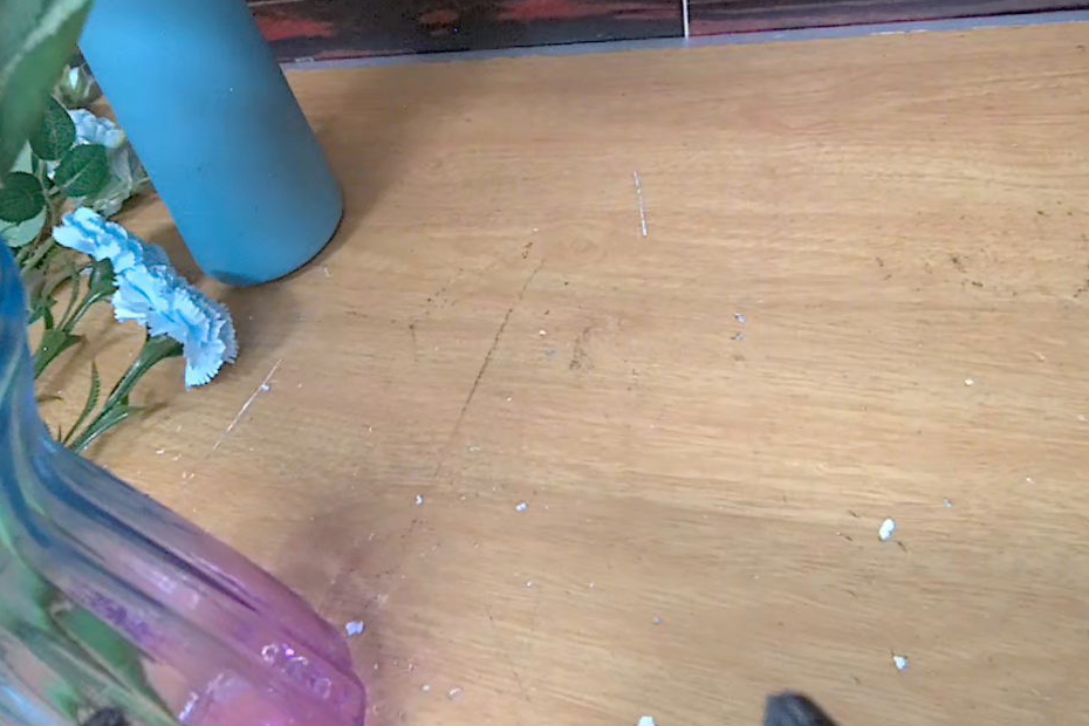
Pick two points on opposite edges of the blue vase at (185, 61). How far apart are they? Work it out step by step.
True size: about 8.3 cm
Edge pixels: (111, 103), (254, 24)
Apparent size = sqrt((254 - 111)^2 + (103 - 24)^2) = 163 px
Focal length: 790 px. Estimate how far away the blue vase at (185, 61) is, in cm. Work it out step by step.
Distance from the camera = focal length * true size / apparent size = 790 * 8.3 / 163 = 40.2 cm
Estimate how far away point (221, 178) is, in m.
0.433
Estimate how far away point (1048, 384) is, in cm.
30.8
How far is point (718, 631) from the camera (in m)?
0.283
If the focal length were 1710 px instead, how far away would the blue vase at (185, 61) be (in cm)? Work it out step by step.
Distance from the camera = focal length * true size / apparent size = 1710 * 8.3 / 163 = 87.1 cm
